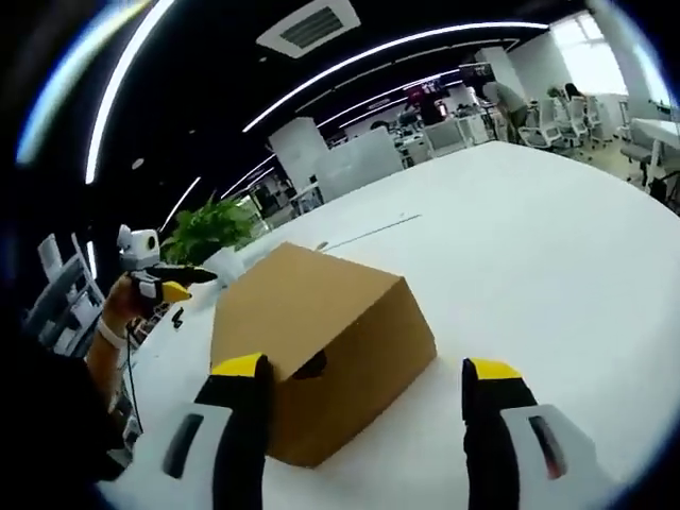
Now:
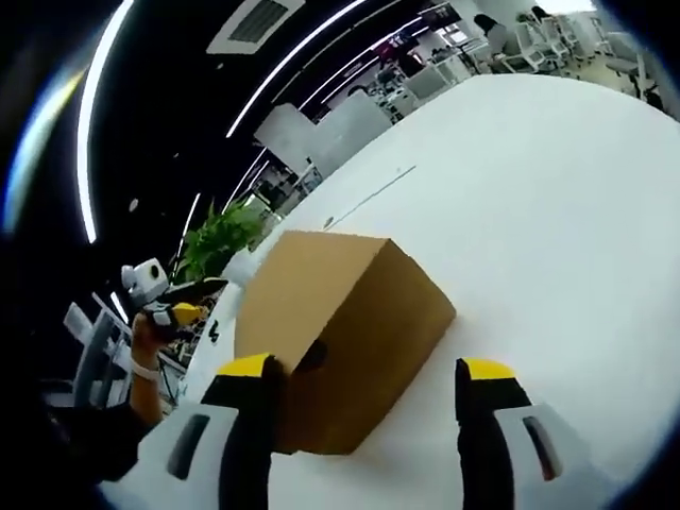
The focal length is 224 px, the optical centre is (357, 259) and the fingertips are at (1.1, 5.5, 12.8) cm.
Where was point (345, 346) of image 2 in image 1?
[344, 361]
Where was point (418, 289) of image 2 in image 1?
[414, 326]
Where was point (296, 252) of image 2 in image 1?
[298, 266]
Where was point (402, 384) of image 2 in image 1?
[379, 407]
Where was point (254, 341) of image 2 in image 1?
[240, 340]
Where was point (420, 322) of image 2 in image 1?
[408, 354]
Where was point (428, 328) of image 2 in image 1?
[414, 362]
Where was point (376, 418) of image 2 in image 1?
[350, 434]
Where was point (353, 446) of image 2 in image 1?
[320, 460]
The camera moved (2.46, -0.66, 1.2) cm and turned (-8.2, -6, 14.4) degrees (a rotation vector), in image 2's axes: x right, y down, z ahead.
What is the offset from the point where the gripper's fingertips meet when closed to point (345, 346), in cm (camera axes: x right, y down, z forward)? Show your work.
Same point in image 1: (344, 361)
Lens distortion: small
Without the rotation = (344, 361) rotated by (8.2, 6, -14.4) degrees = (388, 322)
Disparity in x = 388 - 345 = 43 px
Pixels from centre = 388 - 357 = 31 px
Depth = (focal length * move right - pixels from centre * move ahead) / disparity = (224 * 2.46 - 31 * 1.2) / 43 = (551.04 - 37.2) / 43 = 513.84 / 43 = 11.9 cm
Right of the camera ≈ -0.6 cm
Down from the camera ≈ 4.9 cm
Offset = (right, down, depth) - fingertips = (-0.6, 4.9, 11.9) - (1.1, 5.5, 12.8) = (-1.7, -0.6, -0.9) cm
If I closed now, would that point be between the fingertips? yes
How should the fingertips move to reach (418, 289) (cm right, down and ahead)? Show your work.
Same point in image 1: (414, 326)
Lens distortion: small
Without the rotation = (414, 326) rotated by (8.2, 6, -14.4) degrees = (449, 275)
Disparity in x = 449 - 418 = 31 px
Pixels from centre = 449 - 357 = 92 px
Depth = (focal length * move right - pixels from centre * move ahead) / disparity = (224 * 2.46 - 92 * 1.2) / 31 = (551.04 - 110.4) / 31 = 440.64 / 31 = 14.2 cm
Right of the camera = (x - centre x) * depth / focal length = (418 - 357) * 14.2 / 224 = 3.9 cm
Down from the camera = (y - centre y) * depth / focal length = (289 - 259) * 14.2 / 224 = 1.9 cm
Offset = (right, down, depth) - fingertips = (3.9, 1.9, 14.2) - (1.1, 5.5, 12.8) = (2.8, -3.6, 1.4) cm
If I closed now, would that point be between the fingertips? no
